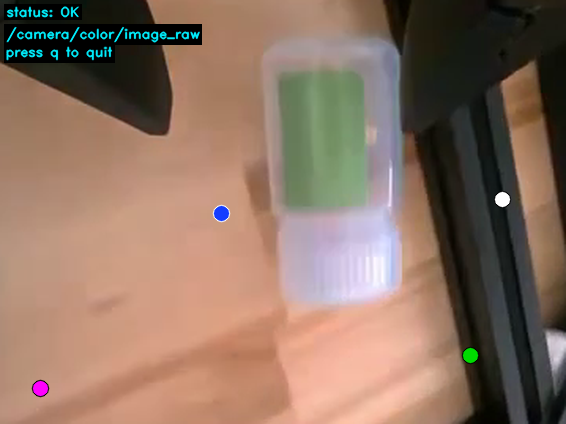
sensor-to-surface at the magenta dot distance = 0.129 m.
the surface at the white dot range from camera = 0.146 m.
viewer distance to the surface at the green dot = 0.167 m.
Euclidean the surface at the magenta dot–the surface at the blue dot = 0.060 m.
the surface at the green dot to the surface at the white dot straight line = 0.056 m.
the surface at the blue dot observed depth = 0.137 m.
